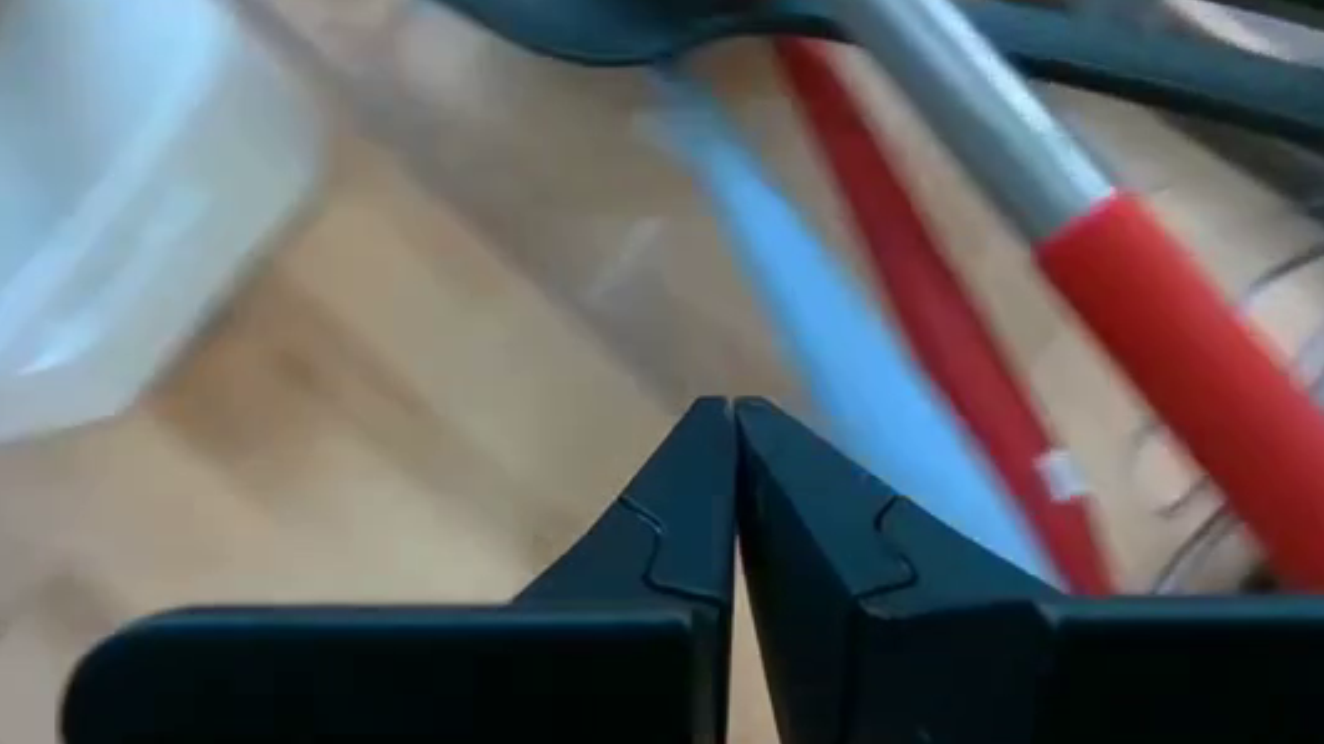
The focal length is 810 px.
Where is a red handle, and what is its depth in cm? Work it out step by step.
Pixel: (1322, 506)
Endpoints: (1198, 460), (1296, 383)
Span in pixels = sqrt((1296 - 1198)**2 + (460 - 383)**2) = 125 px
True span ~ 1.8 cm
Distance = focal length * true span / span in pixels = 810 * 1.8 / 125 = 11.7 cm
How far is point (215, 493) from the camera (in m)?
0.238
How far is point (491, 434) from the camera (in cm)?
24.2
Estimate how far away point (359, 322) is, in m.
0.246
